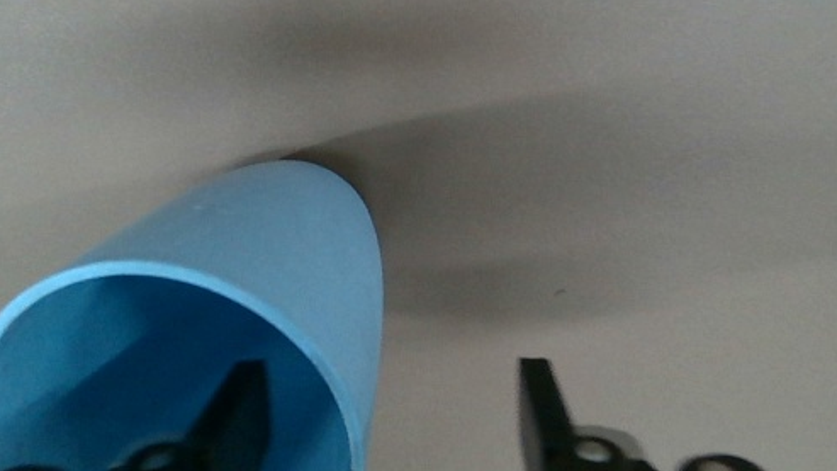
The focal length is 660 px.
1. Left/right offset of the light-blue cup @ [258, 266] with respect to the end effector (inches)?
1.0 inches to the left
